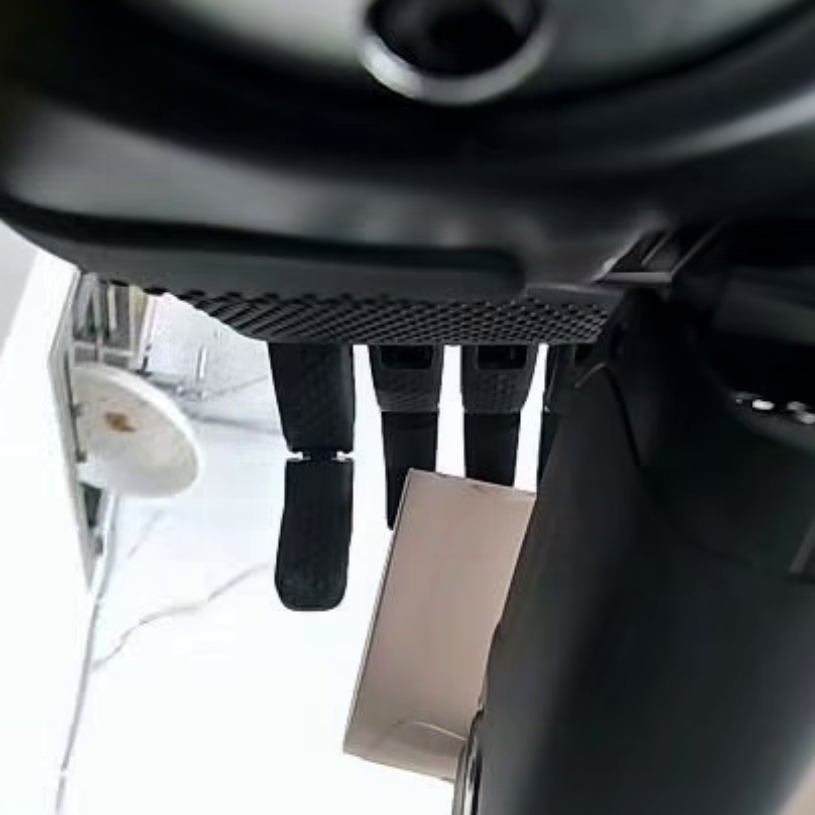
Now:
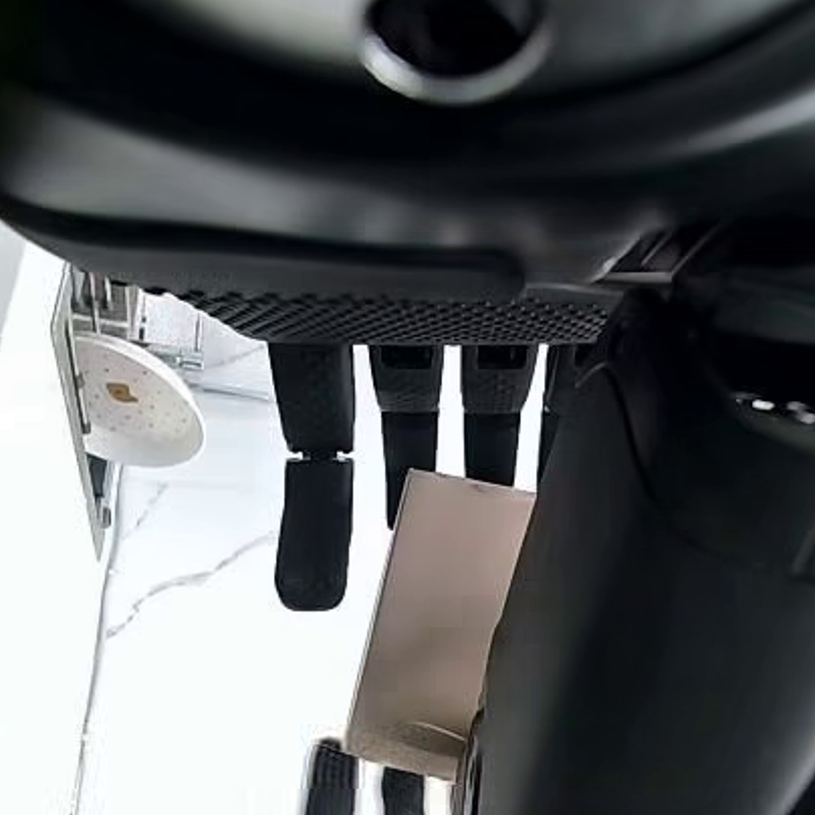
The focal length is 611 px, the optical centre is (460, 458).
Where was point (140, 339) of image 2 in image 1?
[142, 368]
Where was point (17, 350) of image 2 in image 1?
[13, 383]
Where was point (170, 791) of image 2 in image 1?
out of view
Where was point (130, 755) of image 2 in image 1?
[112, 792]
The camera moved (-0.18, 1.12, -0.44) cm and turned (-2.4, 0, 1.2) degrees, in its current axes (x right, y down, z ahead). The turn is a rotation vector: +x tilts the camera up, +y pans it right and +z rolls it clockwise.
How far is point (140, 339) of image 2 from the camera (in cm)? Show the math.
In image 1: (142, 368)
Lens distortion: small
Corrected for the turn = (142, 368) rotated by (2.4, 0, -1.2) degrees = (138, 348)
Parallax in y = 348 - 339 = 9 px, too small to triangulate
Estimated depth ≈ 59.1 cm
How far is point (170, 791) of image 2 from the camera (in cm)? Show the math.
In image 1: out of view, so can't triangulate
Estimated depth ≈ 72.2 cm
